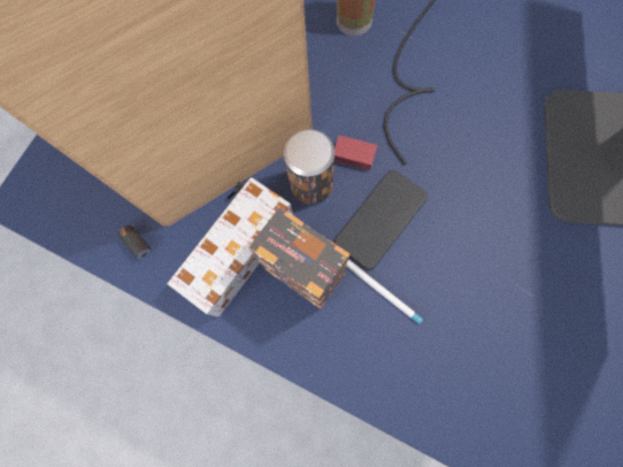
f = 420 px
Query: which is deeper the can at (310,166) or the phone at (381,219)
Result: the phone
Query: which is deeper the surface at (314,86) or the surface at (618,425)
Result: the surface at (314,86)
Query: hey which is further back, the surface at (68,180) or the surface at (310,186)
Result: the surface at (68,180)
Query: Give me the depth of the box at (227,250).
Result: around 57.9 cm
Query: Let me know the depth of the surface at (210,237).
Result: around 58.4 cm
Query: What's the distance between the box at (227,250) and the can at (310,166)?
Result: around 16.2 cm
Query: Where along the depth axis is the surface at (554,212), counting from the camera?
Result: around 63.5 cm
